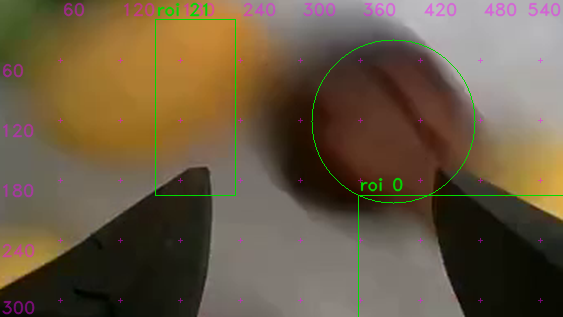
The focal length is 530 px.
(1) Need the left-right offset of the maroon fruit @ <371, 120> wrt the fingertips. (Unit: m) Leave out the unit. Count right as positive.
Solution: 0.023
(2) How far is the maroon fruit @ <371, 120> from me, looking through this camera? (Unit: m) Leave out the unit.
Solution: 0.179
